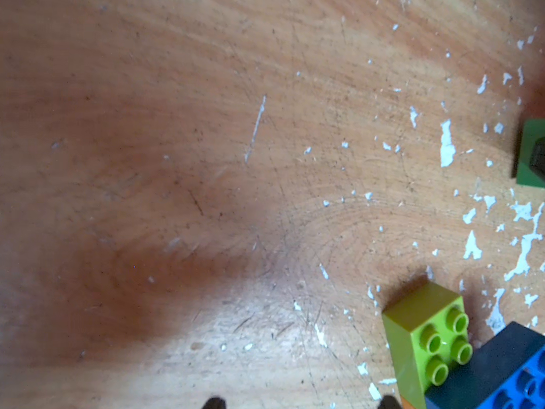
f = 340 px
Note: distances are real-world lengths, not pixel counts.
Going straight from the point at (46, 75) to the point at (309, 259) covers 9.8 cm.
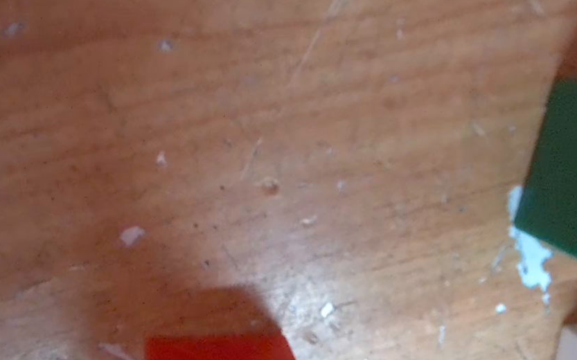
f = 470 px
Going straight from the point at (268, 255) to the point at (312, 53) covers 3.8 cm.
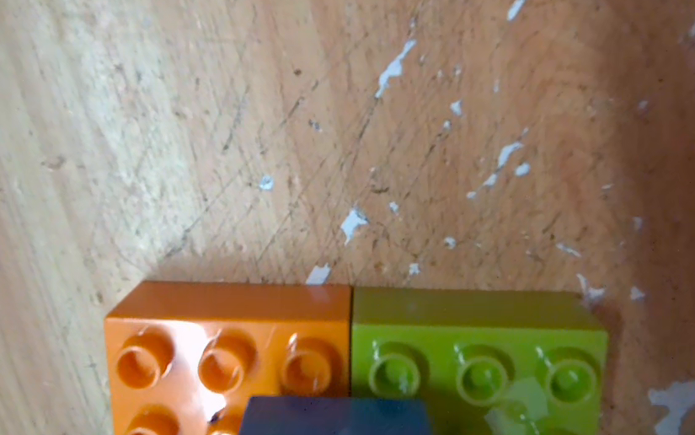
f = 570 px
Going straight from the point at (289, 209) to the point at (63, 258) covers 5.3 cm.
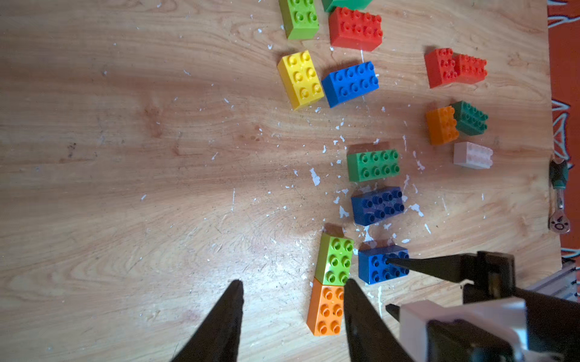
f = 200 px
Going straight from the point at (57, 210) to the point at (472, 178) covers 52.6 cm.
